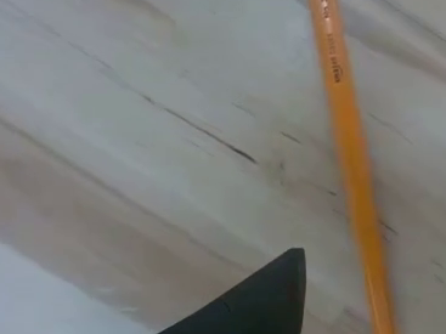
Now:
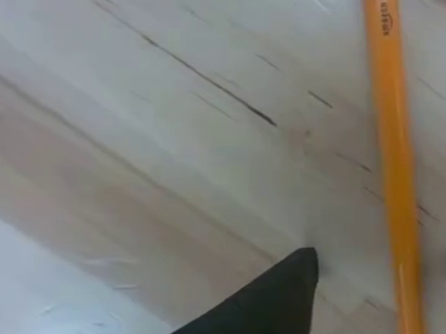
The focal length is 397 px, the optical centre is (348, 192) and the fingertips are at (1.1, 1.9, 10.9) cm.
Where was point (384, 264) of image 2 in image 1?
[356, 276]
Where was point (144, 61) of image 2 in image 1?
[141, 115]
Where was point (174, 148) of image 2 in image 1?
[170, 186]
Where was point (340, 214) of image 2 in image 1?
[315, 234]
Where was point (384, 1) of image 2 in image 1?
[334, 56]
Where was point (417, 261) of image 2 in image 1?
[385, 273]
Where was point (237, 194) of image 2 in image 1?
[226, 223]
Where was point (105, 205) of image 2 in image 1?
[112, 240]
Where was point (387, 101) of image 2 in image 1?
[344, 134]
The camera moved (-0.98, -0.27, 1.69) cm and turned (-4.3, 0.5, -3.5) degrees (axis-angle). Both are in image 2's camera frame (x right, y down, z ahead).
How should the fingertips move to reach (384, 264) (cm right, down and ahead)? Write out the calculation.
Match in image 1: (356, 276)
Lens distortion: small
Without the rotation = (356, 276) rotated by (4.3, -0.5, 3.5) degrees = (348, 246)
Shift in x = 348 − 384 = -36 px
Pixels from centre = 348 − 348 = 0 px
Depth = (focal length × move right − pixels from centre × move ahead) / shift = (397 × (-0.98) − 0 × 1.69) / (-36) = (-389.06 − 0) / (-36) = -389.06 / (-36) = 10.8 cm
Right of the camera = (x − centre x) × depth / focal length = (384 − 348) × 10.8 / 397 = 1.0 cm
Down from the camera = (y − centre y) × depth / focal length = (264 − 192) × 10.8 / 397 = 2.0 cm
From the fingertips = (right, down, depth) − fingertips = (1.0, 2.0, 10.8) − (1.1, 1.9, 10.9) = (-0.1, 0.1, -0.1) cm
Between the fingers? yes
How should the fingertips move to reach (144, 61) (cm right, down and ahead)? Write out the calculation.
Match in image 1: (141, 115)
Lens distortion: small
Without the rotation = (141, 115) rotated by (4.3, -0.5, 3.5) degrees = (139, 70)
Shift in y = 70 − 61 = 9 px, too small to triangulate
Estimated depth ≈ 9.6 cm
Right of the camera = (x − centre x) × depth / focal length = (144 − 348) × 9.6 / 397 = -4.9 cm
Down from the camera = (y − centre y) × depth / focal length = (61 − 192) × 9.6 / 397 = -3.2 cm
From the fingertips = (right, down, depth) − fingertips = (-4.9, -3.2, 9.6) − (1.1, 1.9, 10.9) = (-6.0, -5.1, -1.3) cm
Between the fingers? no
